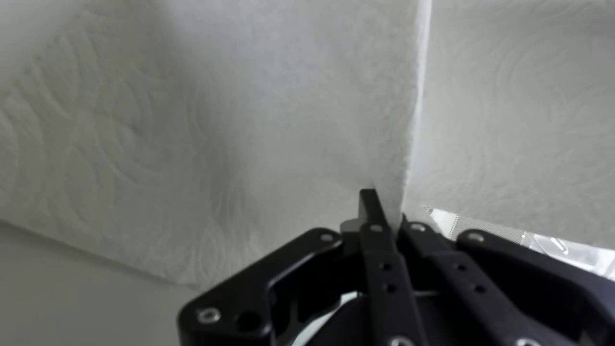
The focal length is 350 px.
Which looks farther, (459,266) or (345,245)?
(345,245)

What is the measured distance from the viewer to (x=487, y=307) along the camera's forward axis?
8.0 centimetres

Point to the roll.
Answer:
[518,110]

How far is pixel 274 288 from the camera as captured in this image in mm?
95

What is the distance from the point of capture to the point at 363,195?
0.519 feet

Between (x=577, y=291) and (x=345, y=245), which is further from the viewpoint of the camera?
(x=345, y=245)

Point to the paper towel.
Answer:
(288, 119)

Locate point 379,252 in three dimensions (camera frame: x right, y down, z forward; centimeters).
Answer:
(2.1, 2.3, 10.5)

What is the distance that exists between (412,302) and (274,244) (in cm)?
11.5

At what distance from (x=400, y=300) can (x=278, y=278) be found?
0.110 feet

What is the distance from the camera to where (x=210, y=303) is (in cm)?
8.8

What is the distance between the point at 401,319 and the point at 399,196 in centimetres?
8.2

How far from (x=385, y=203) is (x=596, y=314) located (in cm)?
7.5

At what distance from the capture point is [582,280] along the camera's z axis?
0.322ft

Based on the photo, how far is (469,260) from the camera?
0.10 metres

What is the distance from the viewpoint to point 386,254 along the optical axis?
0.338 ft

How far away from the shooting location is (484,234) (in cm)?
12.0

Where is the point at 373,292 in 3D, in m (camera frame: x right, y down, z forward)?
(0.016, 0.029, 0.086)
